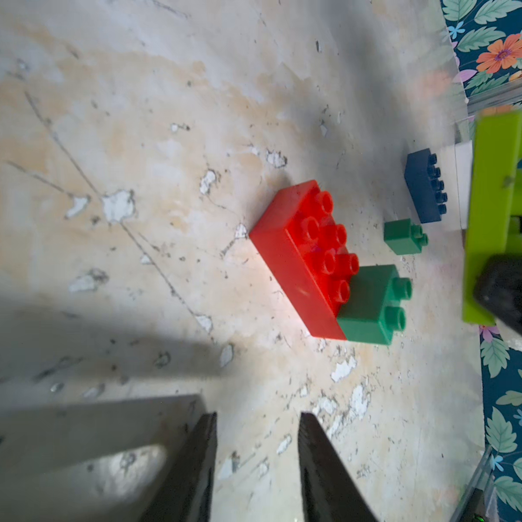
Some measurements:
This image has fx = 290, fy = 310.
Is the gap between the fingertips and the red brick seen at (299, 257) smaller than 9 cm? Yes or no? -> Yes
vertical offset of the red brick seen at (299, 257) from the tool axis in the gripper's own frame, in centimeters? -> 3.9 cm up
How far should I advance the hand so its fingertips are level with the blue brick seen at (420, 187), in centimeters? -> 21.8 cm
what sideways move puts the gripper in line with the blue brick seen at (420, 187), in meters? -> 0.154 m to the right
